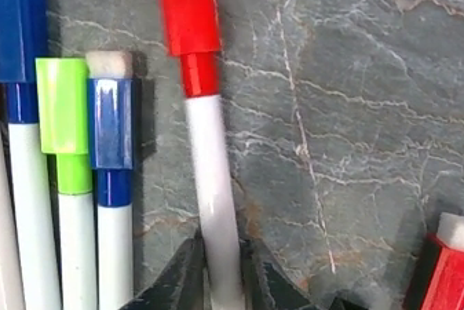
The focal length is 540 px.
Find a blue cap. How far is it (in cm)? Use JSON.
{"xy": [14, 11], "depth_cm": 12.9}
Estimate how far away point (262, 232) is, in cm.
15.1
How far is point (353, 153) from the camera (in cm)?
14.5
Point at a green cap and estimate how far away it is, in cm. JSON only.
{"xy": [62, 117], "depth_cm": 13.4}
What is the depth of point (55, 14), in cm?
14.1
